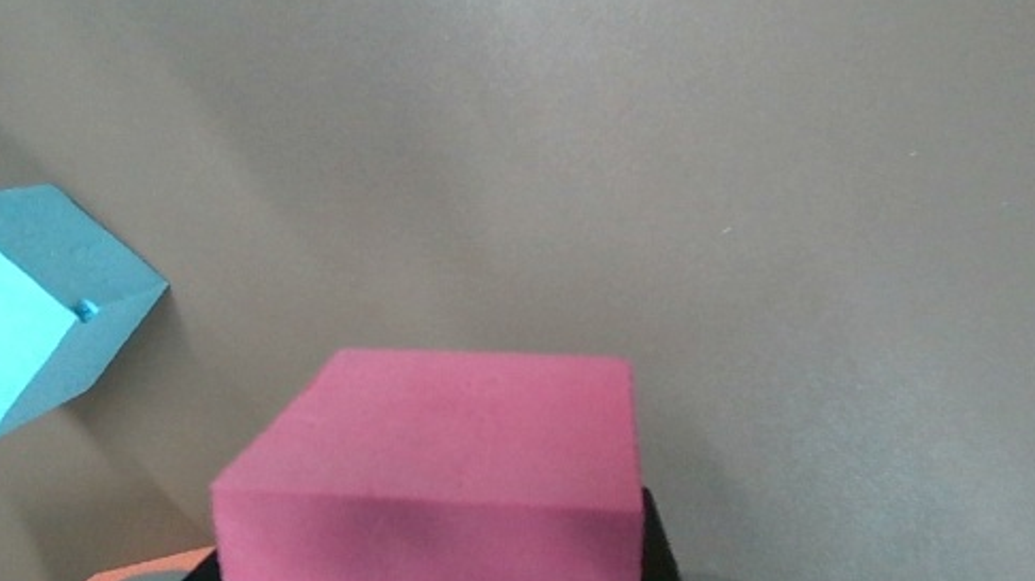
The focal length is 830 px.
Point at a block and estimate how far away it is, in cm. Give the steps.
Pixel: (431, 522)
Edge pixels: (218, 545), (639, 545)
Size in the image = 639 - 218 = 421 px
Physical size ~ 5.9 cm
Depth = focal length * physical size / size in the image = 830 * 5.9 / 421 = 11.6 cm
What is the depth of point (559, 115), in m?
0.295
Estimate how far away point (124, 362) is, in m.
0.328
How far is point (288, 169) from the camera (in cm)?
31.0
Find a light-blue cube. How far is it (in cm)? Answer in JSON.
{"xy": [5, 303], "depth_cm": 26.7}
